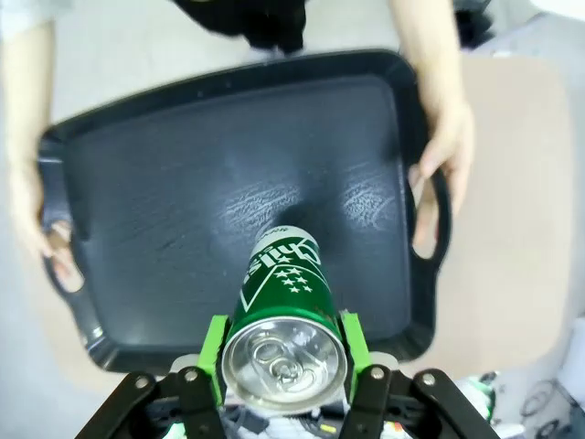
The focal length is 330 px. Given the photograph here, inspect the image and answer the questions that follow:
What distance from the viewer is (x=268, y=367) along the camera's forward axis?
0.115m

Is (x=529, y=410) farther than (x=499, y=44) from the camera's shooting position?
Yes

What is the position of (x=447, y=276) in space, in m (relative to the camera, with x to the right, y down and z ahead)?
(0.260, 0.082, 0.520)

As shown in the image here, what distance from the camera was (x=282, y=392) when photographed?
11.7 centimetres

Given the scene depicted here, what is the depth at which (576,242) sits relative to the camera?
4.407ft

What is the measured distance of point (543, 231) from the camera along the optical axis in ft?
1.601

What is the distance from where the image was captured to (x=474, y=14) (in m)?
1.091

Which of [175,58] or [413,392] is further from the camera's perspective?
[175,58]

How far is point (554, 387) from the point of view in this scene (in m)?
1.540

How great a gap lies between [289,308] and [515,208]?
0.533 metres

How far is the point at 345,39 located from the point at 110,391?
4.862 ft

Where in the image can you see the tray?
(164, 183)

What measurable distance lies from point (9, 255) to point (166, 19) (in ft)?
5.781

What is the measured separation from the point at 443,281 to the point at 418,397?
1.597ft

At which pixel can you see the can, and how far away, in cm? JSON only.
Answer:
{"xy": [284, 320], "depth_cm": 11.4}

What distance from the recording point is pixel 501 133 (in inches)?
18.10

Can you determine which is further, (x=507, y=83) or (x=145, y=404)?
(x=507, y=83)

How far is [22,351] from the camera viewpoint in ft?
6.075

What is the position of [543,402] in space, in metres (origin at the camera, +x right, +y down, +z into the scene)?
(1.706, 1.192, 1.573)
